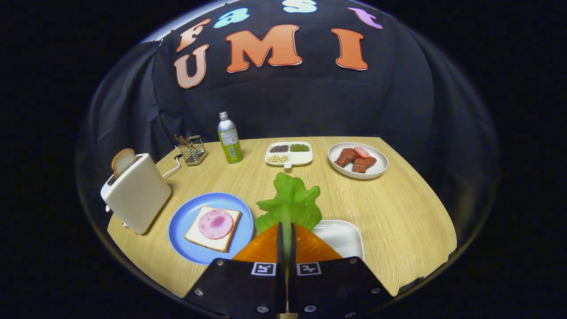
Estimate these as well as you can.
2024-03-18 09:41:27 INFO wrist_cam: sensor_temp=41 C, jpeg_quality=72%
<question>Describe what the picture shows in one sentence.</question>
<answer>A gripper holds a green lettuce leaf over a wooden table set with a toaster, a bottle, dishes of food and a blue plate with a slice of bread topped by a round pink slice, in front of a black curtain with colorful letters.</answer>
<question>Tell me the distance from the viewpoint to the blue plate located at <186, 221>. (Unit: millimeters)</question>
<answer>249 millimeters</answer>
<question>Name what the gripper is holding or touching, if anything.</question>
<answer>a green lettuce leaf</answer>
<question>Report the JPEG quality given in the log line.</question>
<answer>72%</answer>
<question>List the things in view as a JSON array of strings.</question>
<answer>["toaster", "slice of bread", "wire rack", "bottle", "divided tray", "bowl of meat", "blue plate", "bread with a pink round slice on it", "lettuce leaf", "white tray", "gripper", "wooden table", "black curtain", "colorful letters"]</answer>
